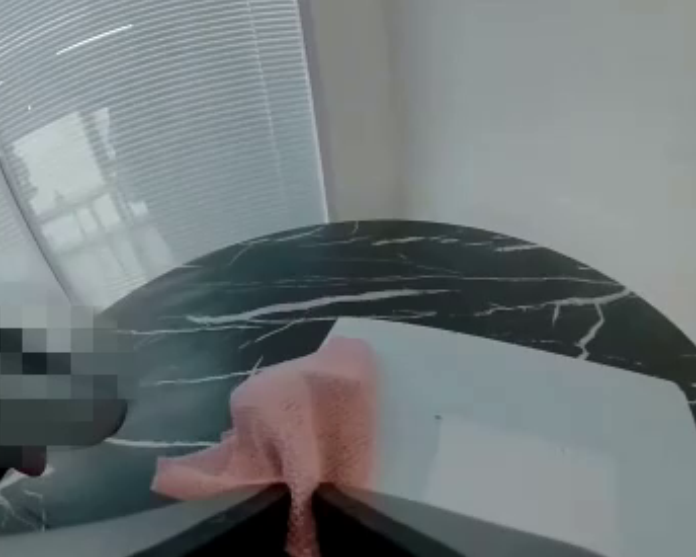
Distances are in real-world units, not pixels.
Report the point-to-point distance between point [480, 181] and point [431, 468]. Around 918 millimeters
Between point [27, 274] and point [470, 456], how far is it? Around 1416 millimeters
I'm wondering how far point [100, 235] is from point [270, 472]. Around 1200 millimeters
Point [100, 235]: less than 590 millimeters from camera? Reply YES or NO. NO
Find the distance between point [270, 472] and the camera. Around 102 millimeters
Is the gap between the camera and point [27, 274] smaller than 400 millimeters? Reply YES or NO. NO
